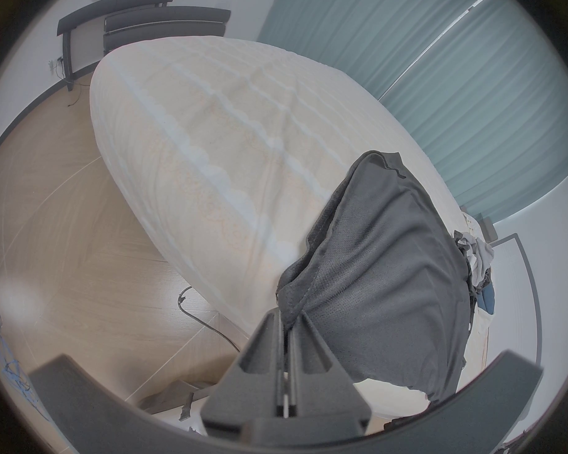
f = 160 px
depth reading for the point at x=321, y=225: 12.9 centimeters
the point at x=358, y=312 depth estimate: 11.1 centimeters
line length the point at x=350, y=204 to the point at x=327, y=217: 3.5 centimeters
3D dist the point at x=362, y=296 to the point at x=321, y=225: 6.8 centimeters
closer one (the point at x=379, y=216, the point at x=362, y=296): the point at x=362, y=296
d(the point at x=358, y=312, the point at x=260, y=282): 8.1 centimeters
